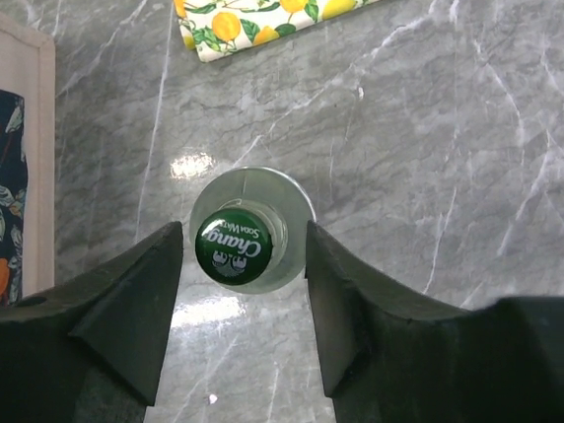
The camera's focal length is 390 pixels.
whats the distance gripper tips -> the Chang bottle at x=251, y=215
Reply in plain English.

The Chang bottle at x=251, y=215 lies roughly 19 mm from the fingertips.

